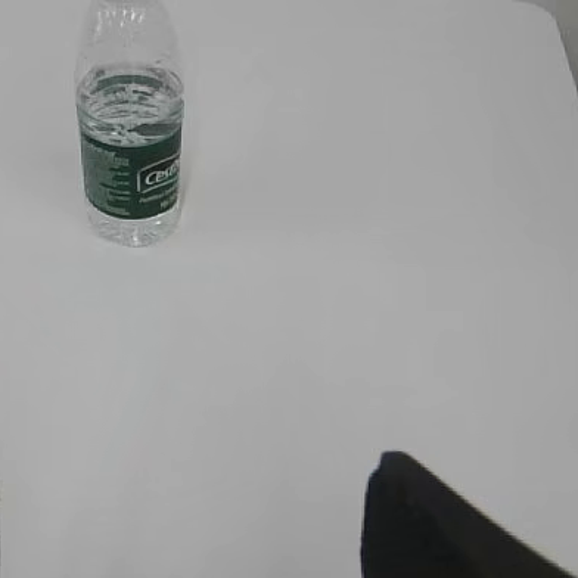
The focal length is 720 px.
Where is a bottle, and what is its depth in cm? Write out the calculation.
Pixel: (130, 89)
Edge pixels: (81, 125), (182, 120)
Apparent span = √((182 - 81)² + (125 - 120)²) = 101 px
True span ≈ 5.6 cm
Distance = focal length × true span / apparent span = 720 × 5.6 / 101 = 39.9 cm
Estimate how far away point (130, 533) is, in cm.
34.4
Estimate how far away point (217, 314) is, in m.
0.43
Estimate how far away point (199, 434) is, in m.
0.38
